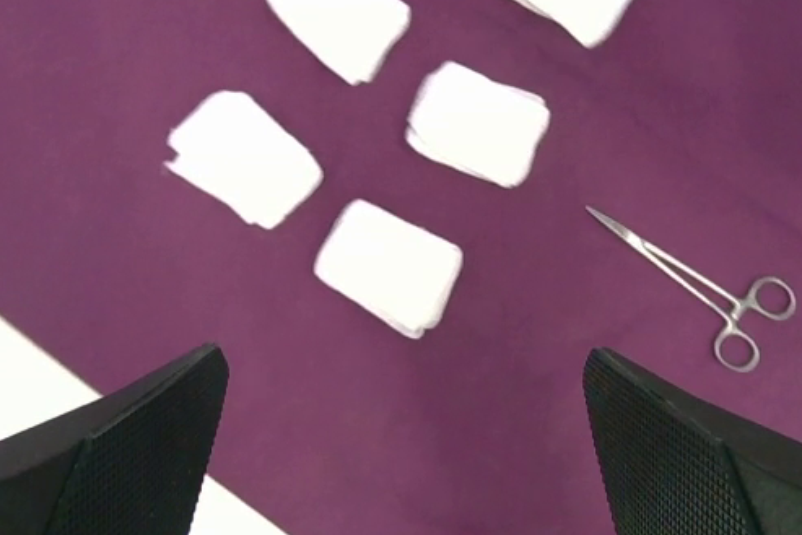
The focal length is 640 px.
[INFO] TCP to the purple cloth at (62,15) along tool axis: 10.6 inches
